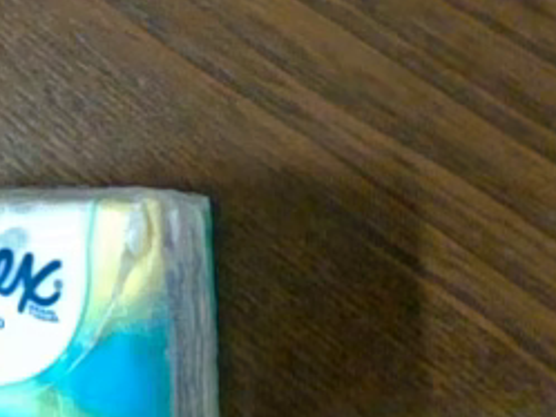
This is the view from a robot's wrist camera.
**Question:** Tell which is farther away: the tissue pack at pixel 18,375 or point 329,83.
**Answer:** Point 329,83, I'd say.

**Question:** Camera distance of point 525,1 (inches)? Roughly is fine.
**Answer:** Its depth is about 4 inches.

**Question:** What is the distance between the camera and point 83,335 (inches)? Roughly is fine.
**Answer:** The depth is 3 inches.

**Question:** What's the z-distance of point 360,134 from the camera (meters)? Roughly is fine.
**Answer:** Depth: 0.10 meters.

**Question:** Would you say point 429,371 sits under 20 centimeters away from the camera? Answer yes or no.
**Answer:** Yes.

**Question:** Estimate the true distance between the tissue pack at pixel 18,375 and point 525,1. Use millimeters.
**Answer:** ~79 millimeters

